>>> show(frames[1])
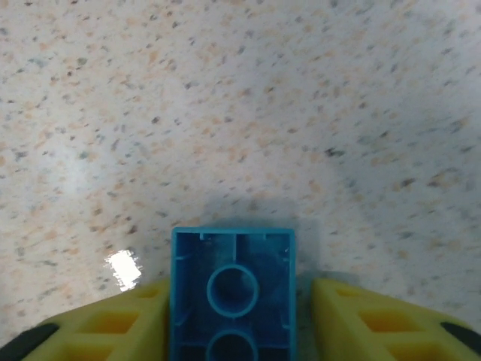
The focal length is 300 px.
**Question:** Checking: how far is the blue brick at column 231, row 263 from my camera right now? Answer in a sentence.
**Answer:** The photo places the blue brick at column 231, row 263 at a depth of 8.2 centimetres.

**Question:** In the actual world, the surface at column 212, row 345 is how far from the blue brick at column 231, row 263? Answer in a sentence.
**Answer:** The vector from the surface at column 212, row 345 to the blue brick at column 231, row 263 has a length of 2.1 centimetres.

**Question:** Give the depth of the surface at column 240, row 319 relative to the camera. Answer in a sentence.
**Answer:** The surface at column 240, row 319 lies at roughly 8.4 centimetres from the camera.

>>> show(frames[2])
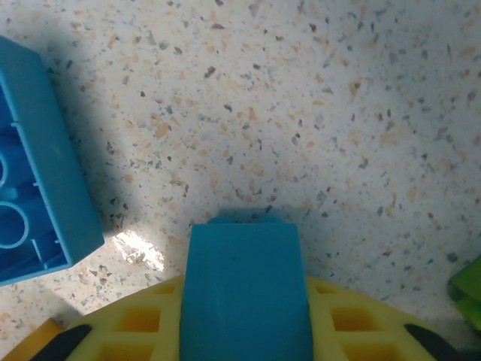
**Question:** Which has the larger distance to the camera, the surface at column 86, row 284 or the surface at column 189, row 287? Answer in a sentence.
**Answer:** Comparing the surface at column 189, row 287 and the surface at column 86, row 284, the more distant object is the surface at column 86, row 284.

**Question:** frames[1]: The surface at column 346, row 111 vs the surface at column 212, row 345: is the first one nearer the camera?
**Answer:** no

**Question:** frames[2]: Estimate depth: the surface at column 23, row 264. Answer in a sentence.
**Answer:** From the lens, the surface at column 23, row 264 is about 8.5 centimetres away.

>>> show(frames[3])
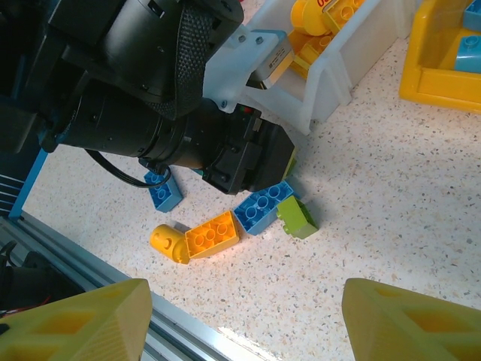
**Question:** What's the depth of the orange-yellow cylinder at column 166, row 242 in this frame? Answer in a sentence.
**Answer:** Along the camera's viewing axis, the orange-yellow cylinder at column 166, row 242 is 33.6 centimetres out.

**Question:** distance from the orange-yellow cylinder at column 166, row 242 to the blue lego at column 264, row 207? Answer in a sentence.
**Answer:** The distance from the orange-yellow cylinder at column 166, row 242 to the blue lego at column 264, row 207 is 12.3 centimetres.

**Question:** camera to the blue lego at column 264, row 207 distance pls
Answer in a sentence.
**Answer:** The distance from the camera to the blue lego at column 264, row 207 is 29.7 centimetres.

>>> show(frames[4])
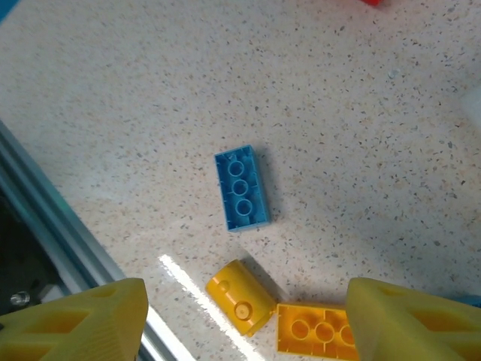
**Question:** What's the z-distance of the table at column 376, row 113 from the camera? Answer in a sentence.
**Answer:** From the lens, the table at column 376, row 113 is about 23.8 centimetres away.

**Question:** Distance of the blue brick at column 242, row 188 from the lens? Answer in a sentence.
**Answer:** The z-distance from the camera to the blue brick at column 242, row 188 is 23.7 centimetres.

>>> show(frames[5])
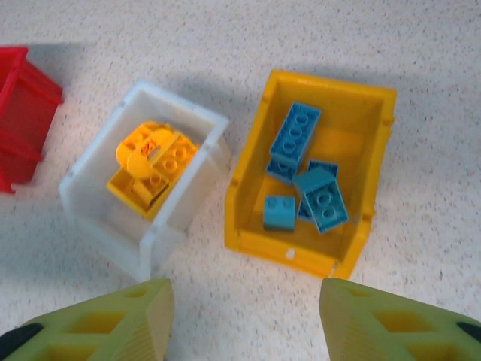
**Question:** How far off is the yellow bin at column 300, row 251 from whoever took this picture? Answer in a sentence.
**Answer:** The z-distance from the camera to the yellow bin at column 300, row 251 is 26.6 centimetres.

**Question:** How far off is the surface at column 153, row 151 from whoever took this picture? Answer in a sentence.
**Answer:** The camera depth at the surface at column 153, row 151 is 31.5 centimetres.

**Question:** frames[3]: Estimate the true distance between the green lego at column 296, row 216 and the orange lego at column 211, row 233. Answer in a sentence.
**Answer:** Measured in 3D, the distance from the green lego at column 296, row 216 to the orange lego at column 211, row 233 is 10.7 centimetres.

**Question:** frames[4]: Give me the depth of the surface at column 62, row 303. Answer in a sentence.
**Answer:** The surface at column 62, row 303 is at a depth of 7.2 centimetres.

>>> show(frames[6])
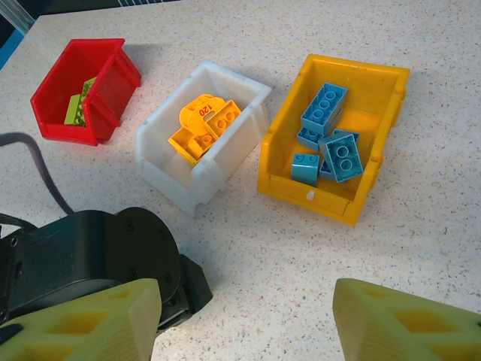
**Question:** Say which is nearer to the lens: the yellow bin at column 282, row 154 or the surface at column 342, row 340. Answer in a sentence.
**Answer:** The nearer to the camera, of the yellow bin at column 282, row 154 and the surface at column 342, row 340, is the surface at column 342, row 340.

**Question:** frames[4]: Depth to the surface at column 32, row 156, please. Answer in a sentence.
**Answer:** The estimated depth of the surface at column 32, row 156 from the camera is 32.6 centimetres.

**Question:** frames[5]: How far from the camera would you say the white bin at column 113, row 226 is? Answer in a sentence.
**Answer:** The white bin at column 113, row 226 has a depth from the camera of 34.8 centimetres.

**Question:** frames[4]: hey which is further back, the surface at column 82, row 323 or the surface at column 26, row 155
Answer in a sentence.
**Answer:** As for the surface at column 82, row 323 and the surface at column 26, row 155, the farther away is the surface at column 26, row 155.

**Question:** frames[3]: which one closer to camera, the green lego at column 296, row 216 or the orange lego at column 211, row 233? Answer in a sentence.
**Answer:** The green lego at column 296, row 216 and the orange lego at column 211, row 233 differ in depth, and the closer of them is the green lego.

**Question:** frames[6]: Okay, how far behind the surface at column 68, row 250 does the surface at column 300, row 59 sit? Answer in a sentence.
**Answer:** Compared with the surface at column 68, row 250, the surface at column 300, row 59 is farther from the lens by 33.9 centimetres.

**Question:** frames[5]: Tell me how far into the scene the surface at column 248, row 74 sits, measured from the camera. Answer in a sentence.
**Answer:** By my estimate, the surface at column 248, row 74 is 38.9 centimetres from the camera.

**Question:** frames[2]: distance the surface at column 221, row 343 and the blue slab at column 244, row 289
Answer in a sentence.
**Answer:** The segment joining the surface at column 221, row 343 and the blue slab at column 244, row 289 has a length of 1.4 centimetres.

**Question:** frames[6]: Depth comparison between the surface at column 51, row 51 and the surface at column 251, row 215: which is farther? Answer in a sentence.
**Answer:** Of the surface at column 51, row 51 and the surface at column 251, row 215, the one with the larger depth is the surface at column 51, row 51.

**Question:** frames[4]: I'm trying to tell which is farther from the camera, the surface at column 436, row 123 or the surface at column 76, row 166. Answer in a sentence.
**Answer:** Between the surface at column 436, row 123 and the surface at column 76, row 166, the one lying at greater depth is the surface at column 76, row 166.

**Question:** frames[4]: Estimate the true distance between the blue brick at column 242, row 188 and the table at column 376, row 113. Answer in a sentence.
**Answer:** The distance of the blue brick at column 242, row 188 from the table at column 376, row 113 is about 12.4 centimetres.

